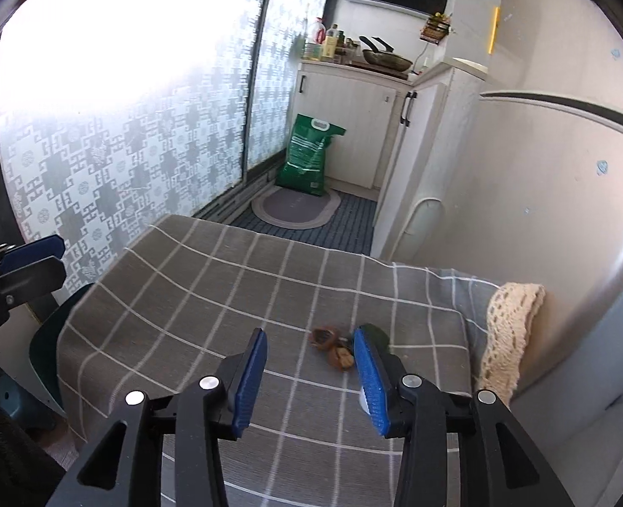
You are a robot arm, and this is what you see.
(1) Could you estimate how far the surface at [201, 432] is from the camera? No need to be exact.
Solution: 52 mm.
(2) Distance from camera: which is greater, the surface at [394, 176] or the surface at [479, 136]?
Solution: The surface at [394, 176].
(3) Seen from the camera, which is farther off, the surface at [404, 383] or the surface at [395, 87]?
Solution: The surface at [395, 87].
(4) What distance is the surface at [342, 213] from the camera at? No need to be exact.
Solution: 1257 mm.
